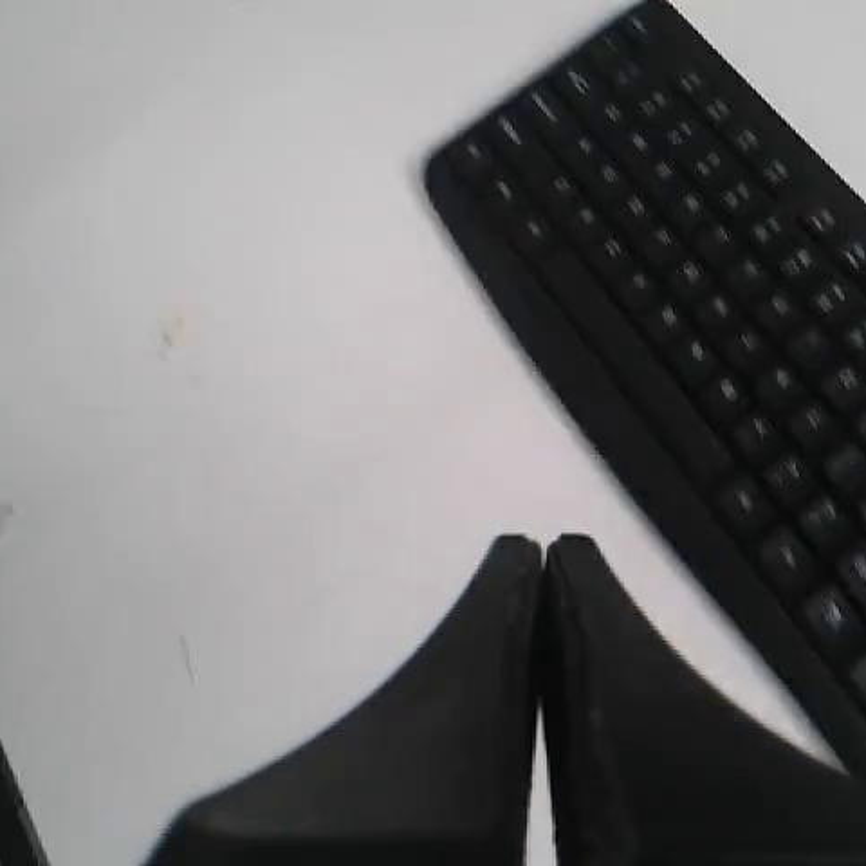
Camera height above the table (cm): 35.0
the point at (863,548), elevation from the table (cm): 2.0
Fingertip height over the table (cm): 22.6
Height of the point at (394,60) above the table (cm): 0.0
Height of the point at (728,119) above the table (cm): 2.0
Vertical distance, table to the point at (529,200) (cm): 1.5
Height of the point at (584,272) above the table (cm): 1.7
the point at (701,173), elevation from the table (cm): 1.9
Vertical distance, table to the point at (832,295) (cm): 2.1
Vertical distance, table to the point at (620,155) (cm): 1.8
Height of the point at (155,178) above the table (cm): 0.0
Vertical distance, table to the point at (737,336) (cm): 2.0
